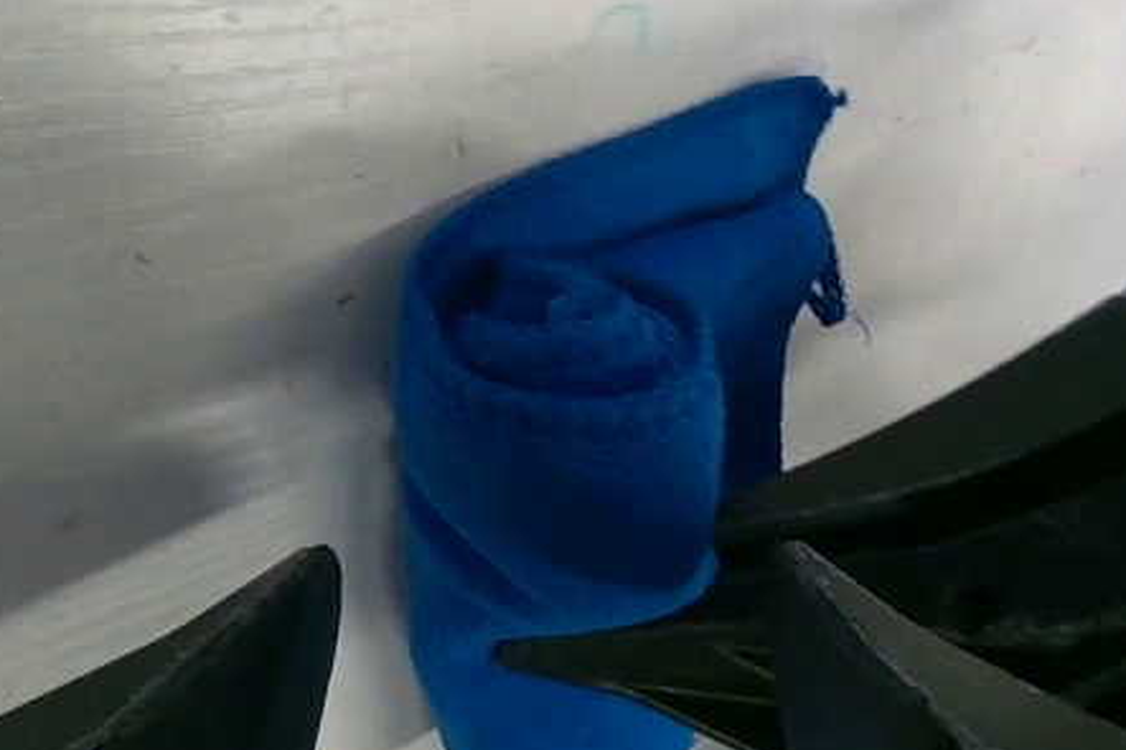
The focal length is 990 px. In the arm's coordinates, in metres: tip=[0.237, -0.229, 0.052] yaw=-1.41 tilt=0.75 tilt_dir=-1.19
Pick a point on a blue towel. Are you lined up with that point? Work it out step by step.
Blue towel: pixel (601, 311)
Going straight down, the gripper lands at: (395, 413)
Gap right in the image ~ 0.022 m
Gap up in the image ~ 0.027 m
Image right, in the arm's axes = (cos(yaw), sin(yaw)) = (cos(-1.41), sin(-1.41)) = (0.160, -0.987)
Image up, in the arm's axes = (-sin(yaw), cos(yaw)) = (0.987, 0.160)
Move = gap right * image right + gap up * image up = 0.022 * (0.160, -0.987) + 0.027 * (0.987, 0.160) = (0.030, -0.017) m
Goal = tip + move = (0.237, -0.229) + (0.030, -0.017) = (0.267, -0.246) m
Length of the move = sqrt(0.030**2 + (-0.017)**2) = 0.034 m
Lined up (within 0.02 m)? 0.034 >= 0.02, so no
